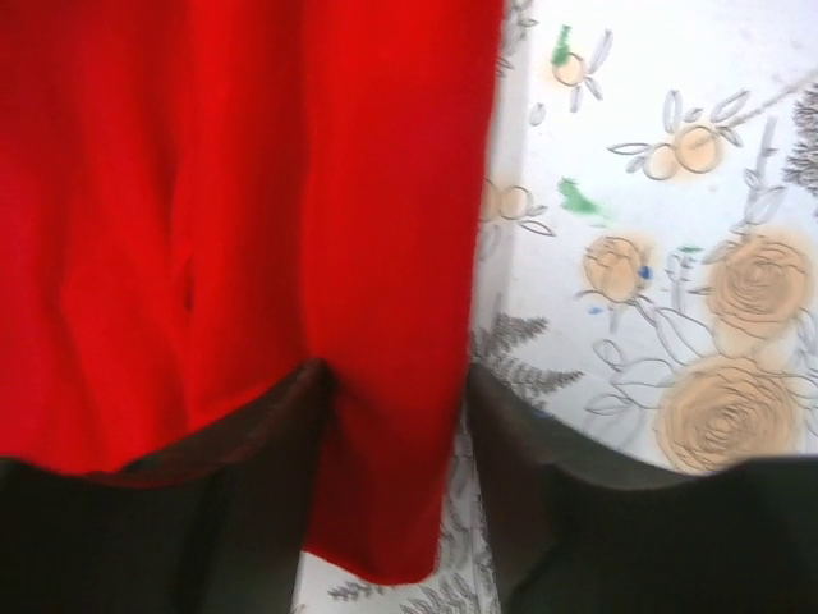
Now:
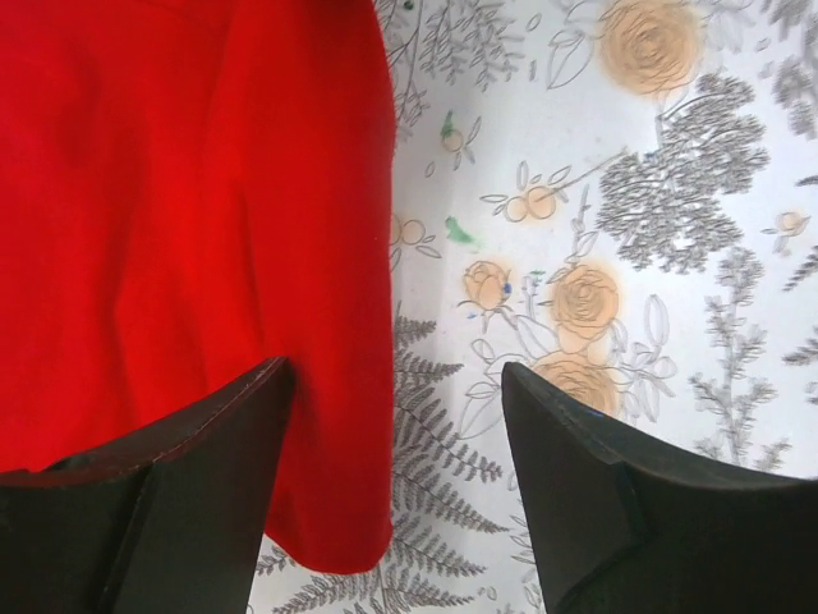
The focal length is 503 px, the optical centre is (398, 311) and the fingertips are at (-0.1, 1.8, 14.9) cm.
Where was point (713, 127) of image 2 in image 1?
out of view
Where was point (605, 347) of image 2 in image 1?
[787, 348]
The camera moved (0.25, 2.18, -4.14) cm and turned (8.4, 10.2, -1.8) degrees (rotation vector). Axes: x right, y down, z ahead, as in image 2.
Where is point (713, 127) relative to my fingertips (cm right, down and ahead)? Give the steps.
In image 1: out of view, so can't triangulate
Depth by eye ≈ 19.9 cm
Right of the camera ≈ 12.7 cm
Down from the camera ≈ -7.4 cm
Offset = (right, down, depth) - fingertips = (12.7, -7.4, 19.9) - (-0.1, 1.8, 14.9) = (12.8, -9.2, 5.0) cm
If I closed now, would that point be between the fingertips? no
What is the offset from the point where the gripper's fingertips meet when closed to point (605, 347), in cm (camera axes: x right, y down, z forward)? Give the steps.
In image 1: (787, 348)
Lens distortion: small
Corrected for the turn = (787, 348) rotated by (-8.4, -10.2, 1.8) degrees = (664, 425)
Parallax in y = 425 - 347 = 78 px
Pixels from centre = 425 - 311 = 114 px
Depth = (focal length * move down - pixels from centre * move ahead) / parallax = (503 * 2.18 - 114 * (-4.14)) / 78 = (1096.54 - (-471.96)) / 78 = 1568.5 / 78 = 20.1 cm
Right of the camera = (x - centre x) * depth / focal length = (605 - 398) * 20.1 / 503 = 8.3 cm
Down from the camera = (y - centre y) * depth / focal length = (347 - 311) * 20.1 / 503 = 1.4 cm
Offset = (right, down, depth) - fingertips = (8.3, 1.4, 20.1) - (-0.1, 1.8, 14.9) = (8.4, -0.4, 5.2) cm
If I closed now, would that point be between the fingertips? no
